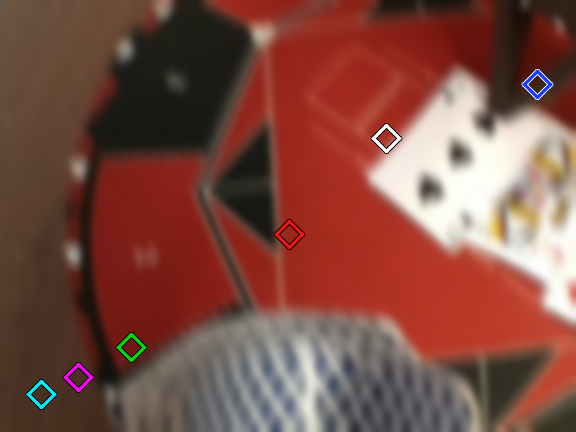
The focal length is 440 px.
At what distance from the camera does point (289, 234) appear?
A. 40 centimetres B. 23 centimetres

B

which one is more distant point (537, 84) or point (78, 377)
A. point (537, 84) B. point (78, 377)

B

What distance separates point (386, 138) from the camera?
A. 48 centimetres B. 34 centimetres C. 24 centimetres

C

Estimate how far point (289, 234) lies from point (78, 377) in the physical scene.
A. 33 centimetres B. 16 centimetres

B

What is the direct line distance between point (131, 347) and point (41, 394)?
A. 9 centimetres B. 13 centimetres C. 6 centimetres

A

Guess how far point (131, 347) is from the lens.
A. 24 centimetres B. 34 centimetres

A

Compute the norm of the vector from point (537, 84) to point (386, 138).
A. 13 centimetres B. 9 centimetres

B

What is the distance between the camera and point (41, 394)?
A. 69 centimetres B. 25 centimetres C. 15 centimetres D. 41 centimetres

B

